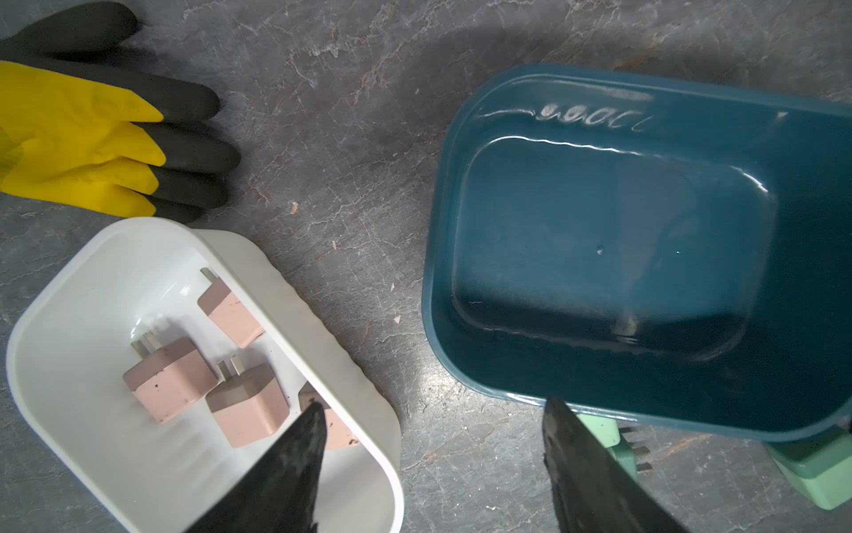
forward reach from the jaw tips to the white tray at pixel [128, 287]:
5 in
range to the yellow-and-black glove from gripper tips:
11 in
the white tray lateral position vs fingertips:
left: 8 in
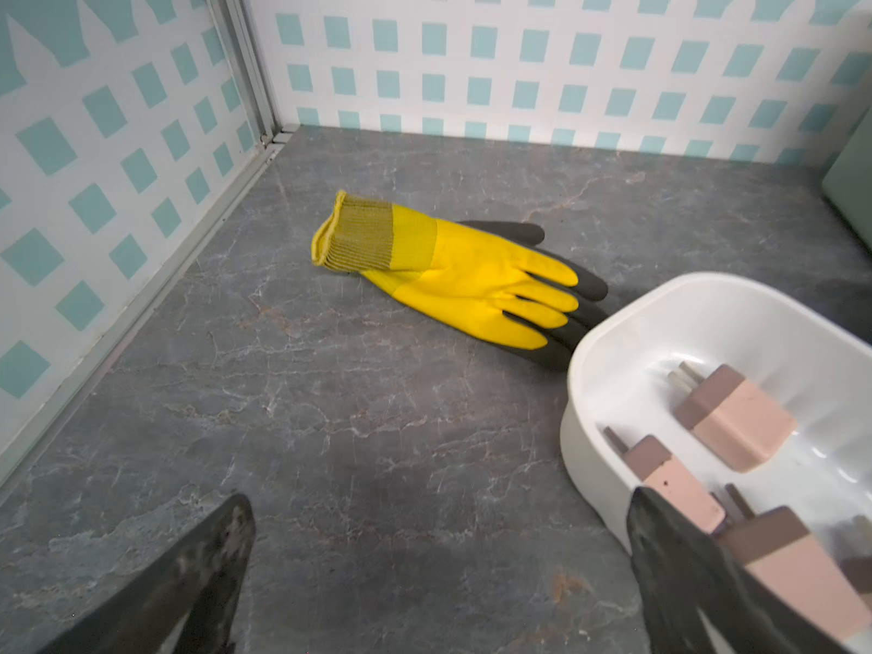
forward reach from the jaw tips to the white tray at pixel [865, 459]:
3 in
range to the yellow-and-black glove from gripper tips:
8 in
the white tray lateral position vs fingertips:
right: 10 in
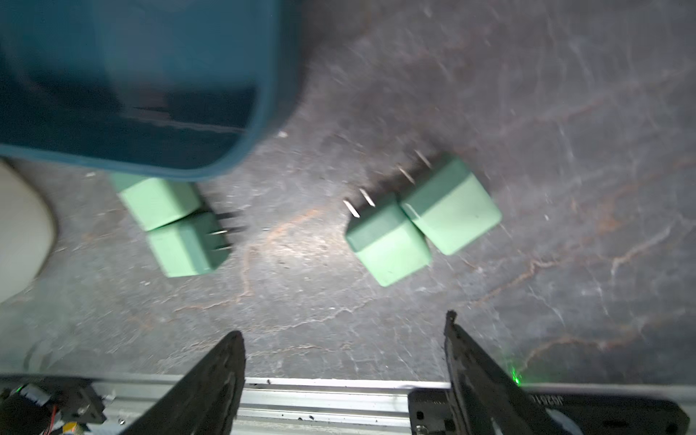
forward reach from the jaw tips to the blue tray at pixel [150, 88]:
5 in
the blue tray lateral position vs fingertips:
left: 6 in
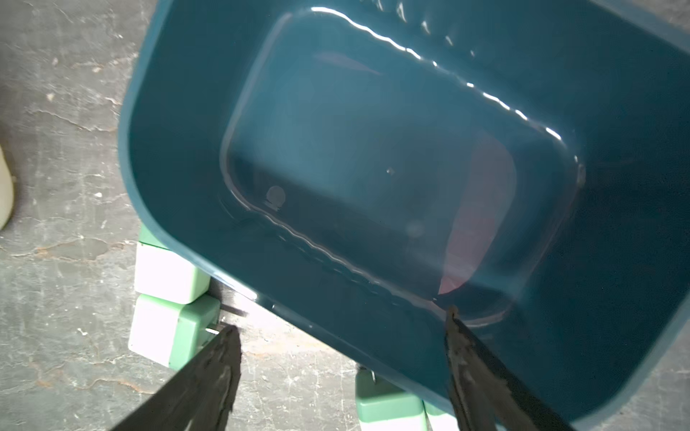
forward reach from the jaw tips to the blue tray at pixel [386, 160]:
4 in
